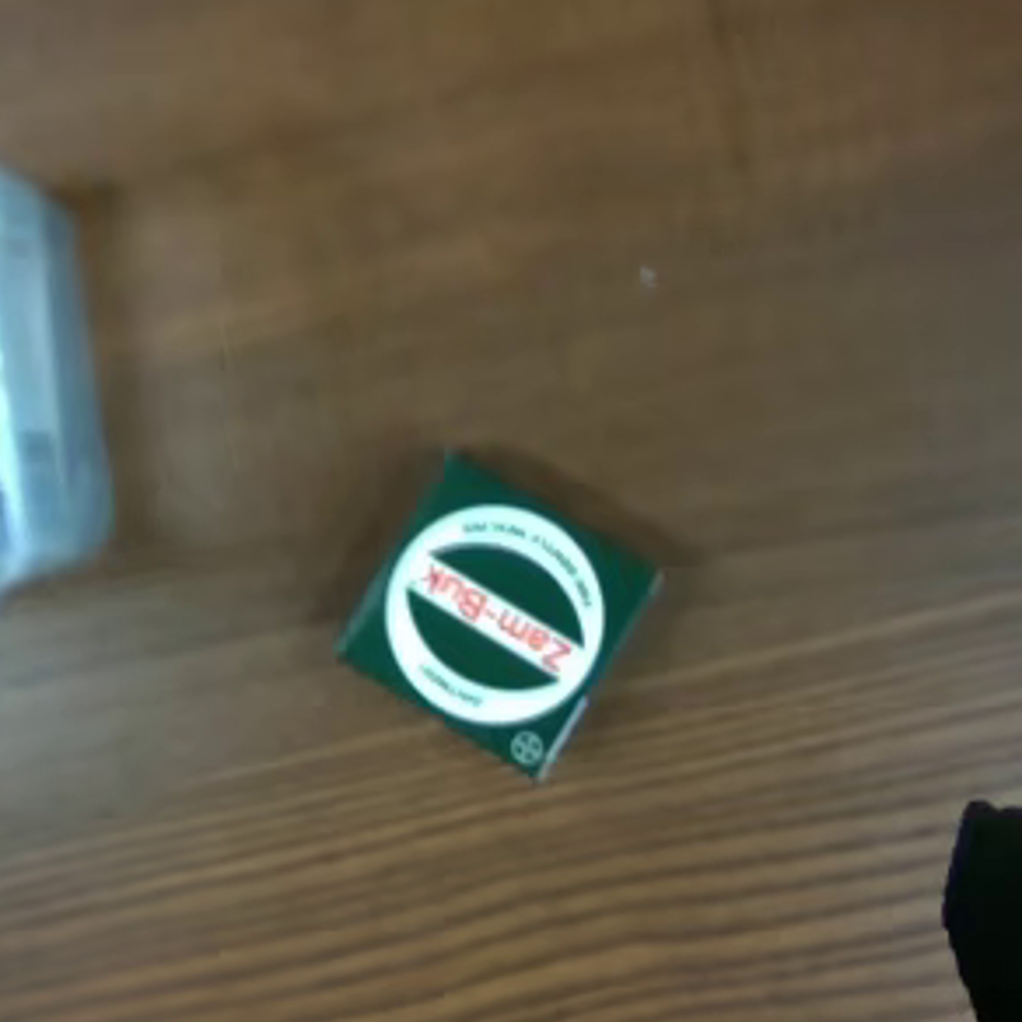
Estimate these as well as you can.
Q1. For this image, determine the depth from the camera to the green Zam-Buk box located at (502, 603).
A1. ~11.5 inches.

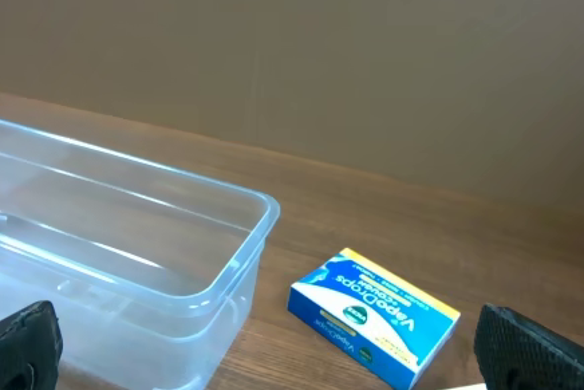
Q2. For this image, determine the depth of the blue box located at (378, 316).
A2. ~13.0 inches.

